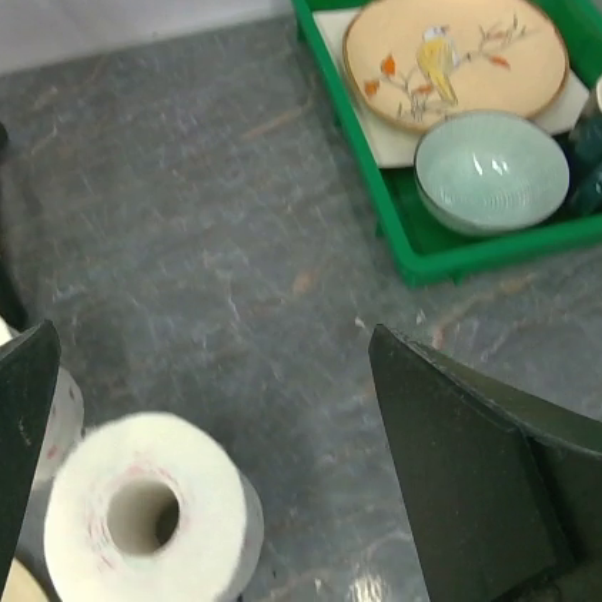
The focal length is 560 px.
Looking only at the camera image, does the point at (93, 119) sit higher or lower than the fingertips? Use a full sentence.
The point at (93, 119) is higher in the camera image.
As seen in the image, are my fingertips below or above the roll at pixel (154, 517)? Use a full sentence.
The fingertips appear above the roll at pixel (154, 517) in the image.
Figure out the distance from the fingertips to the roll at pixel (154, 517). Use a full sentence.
The roll at pixel (154, 517) lies roughly 8.0 inches from the fingertips.
